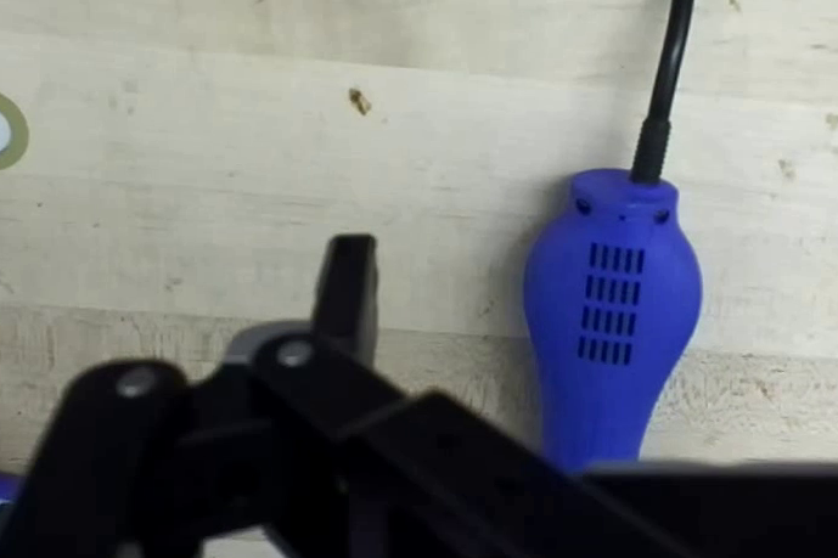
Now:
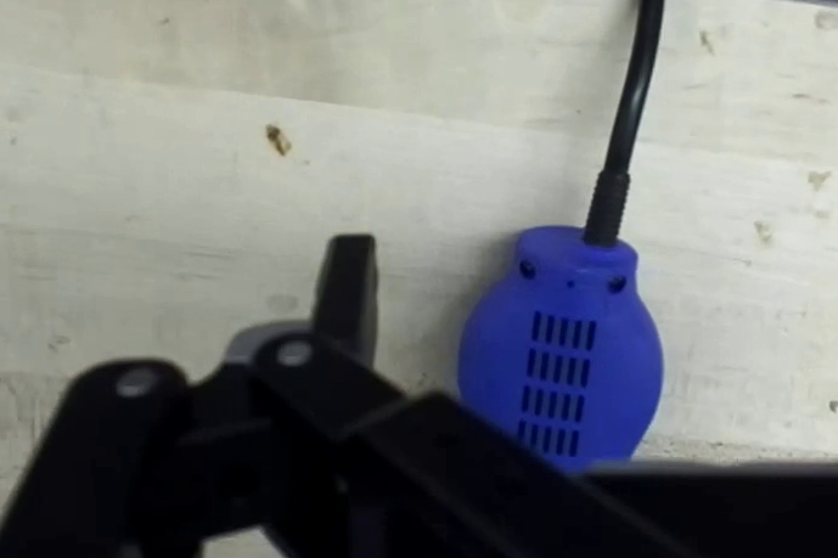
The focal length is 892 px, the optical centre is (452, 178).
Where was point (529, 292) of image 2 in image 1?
[585, 226]
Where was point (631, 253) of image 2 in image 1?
[673, 190]
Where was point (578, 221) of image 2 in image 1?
[625, 164]
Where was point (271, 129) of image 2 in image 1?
[353, 92]
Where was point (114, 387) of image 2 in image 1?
on the gripper
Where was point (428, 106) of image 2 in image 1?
[490, 67]
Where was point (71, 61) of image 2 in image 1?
[178, 39]
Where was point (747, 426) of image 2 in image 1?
[774, 339]
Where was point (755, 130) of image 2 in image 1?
[778, 78]
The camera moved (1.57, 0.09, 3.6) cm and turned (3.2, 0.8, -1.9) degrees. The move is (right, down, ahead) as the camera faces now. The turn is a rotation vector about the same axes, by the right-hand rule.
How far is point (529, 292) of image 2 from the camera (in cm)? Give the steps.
Same point in image 1: (585, 226)
Lens distortion: small
Without the rotation = (585, 226) rotated by (-3.2, -0.8, 1.9) degrees = (570, 280)
Disparity in x = 570 − 529 = 41 px
Pixels from centre = 570 − 452 = 118 px
Depth = (focal length × move right − pixels from centre × move ahead) / disparity = (892 × 1.57 − 118 × 3.6) / 41 = (1400.44 − 424.8) / 41 = 975.64 / 41 = 23.8 cm
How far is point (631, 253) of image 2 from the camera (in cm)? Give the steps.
Same point in image 1: (673, 190)
Lens distortion: small
Without the rotation = (673, 190) rotated by (-3.2, -0.8, 1.9) degrees = (659, 247)
Disparity in x = 659 − 631 = 28 px
Pixels from centre = 659 − 452 = 207 px
Depth = (focal length × move right − pixels from centre × move ahead) / disparity = (892 × 1.57 − 207 × 3.6) / 28 = (1400.44 − 745.2) / 28 = 655.24 / 28 = 23.4 cm
